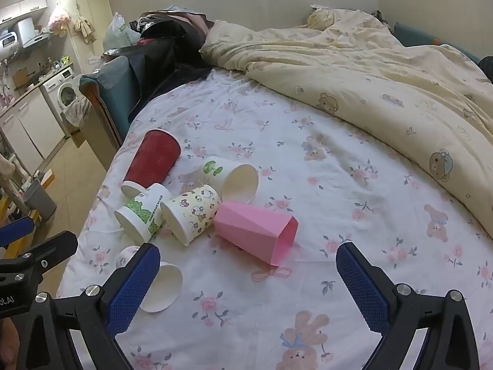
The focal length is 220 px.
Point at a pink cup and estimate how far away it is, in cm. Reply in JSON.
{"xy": [265, 232], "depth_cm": 23.4}
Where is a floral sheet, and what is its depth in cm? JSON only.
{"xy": [224, 344], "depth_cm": 19.6}
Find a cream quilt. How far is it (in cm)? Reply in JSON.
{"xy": [344, 57], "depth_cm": 62.2}
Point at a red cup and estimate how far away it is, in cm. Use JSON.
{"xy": [158, 153], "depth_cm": 37.3}
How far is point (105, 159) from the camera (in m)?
0.90
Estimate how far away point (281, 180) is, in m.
0.37
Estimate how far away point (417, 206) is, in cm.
26.5
